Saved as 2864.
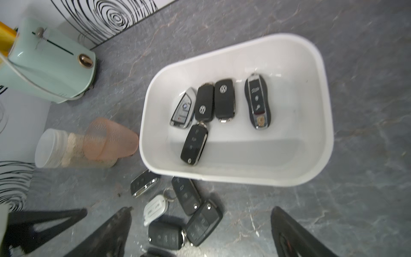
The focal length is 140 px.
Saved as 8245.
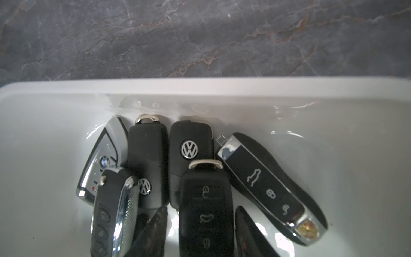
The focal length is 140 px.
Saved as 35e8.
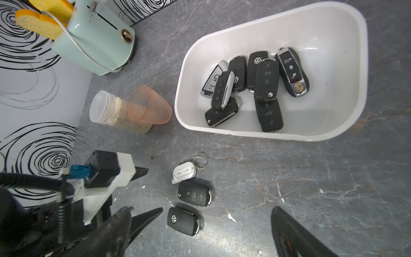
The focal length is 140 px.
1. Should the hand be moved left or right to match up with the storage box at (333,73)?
Right
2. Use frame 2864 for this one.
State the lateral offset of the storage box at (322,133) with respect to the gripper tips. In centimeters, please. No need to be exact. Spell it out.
Twelve centimetres to the right
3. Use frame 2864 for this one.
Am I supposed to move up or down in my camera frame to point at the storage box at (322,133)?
Up
